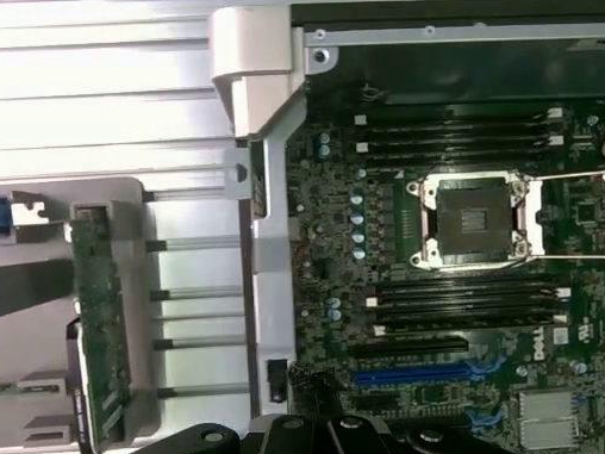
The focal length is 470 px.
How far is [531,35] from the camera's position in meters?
0.217

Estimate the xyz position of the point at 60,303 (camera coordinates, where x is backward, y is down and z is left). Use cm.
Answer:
(-36.3, 6.1, 19.2)

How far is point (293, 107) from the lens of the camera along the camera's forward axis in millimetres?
225

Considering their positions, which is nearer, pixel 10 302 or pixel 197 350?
pixel 10 302

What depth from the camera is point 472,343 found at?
1.201 ft

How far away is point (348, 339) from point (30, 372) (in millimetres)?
254

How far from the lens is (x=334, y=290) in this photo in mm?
361

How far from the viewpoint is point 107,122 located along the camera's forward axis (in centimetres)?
37.2

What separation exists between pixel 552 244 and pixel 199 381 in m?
0.300

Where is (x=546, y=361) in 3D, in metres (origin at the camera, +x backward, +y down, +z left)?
(-0.370, 0.107, -0.193)

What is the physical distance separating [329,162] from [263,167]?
143mm

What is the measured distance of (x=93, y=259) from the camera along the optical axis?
30.5 centimetres

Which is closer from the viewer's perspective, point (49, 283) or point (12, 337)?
point (49, 283)

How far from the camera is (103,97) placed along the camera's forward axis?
372mm

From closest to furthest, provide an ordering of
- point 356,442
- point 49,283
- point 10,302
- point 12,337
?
point 356,442
point 10,302
point 49,283
point 12,337

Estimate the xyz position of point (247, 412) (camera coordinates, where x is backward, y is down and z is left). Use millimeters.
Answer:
(-376, 152, 45)

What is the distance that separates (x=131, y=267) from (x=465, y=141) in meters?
0.278

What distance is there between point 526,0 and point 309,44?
101mm

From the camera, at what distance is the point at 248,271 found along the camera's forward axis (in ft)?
1.234

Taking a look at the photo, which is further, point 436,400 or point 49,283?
point 436,400

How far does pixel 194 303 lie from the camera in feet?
1.230

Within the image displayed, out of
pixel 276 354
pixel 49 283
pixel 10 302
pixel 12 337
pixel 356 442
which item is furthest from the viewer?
pixel 12 337

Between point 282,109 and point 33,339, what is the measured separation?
0.946 ft
